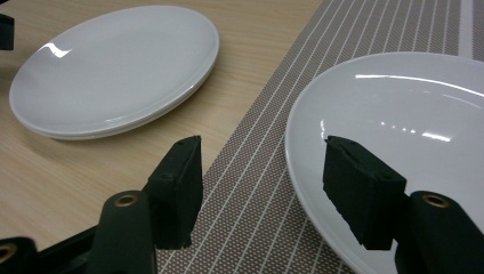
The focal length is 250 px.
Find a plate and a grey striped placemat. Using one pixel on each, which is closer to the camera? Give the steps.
Plate: pixel (110, 75), depth ≈ 26.0 cm
Grey striped placemat: pixel (256, 236), depth ≈ 15.1 cm
Comparison: 15.1 < 26.0
Closer: grey striped placemat
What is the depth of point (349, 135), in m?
0.189
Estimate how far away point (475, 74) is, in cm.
19.9
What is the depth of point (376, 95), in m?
0.211
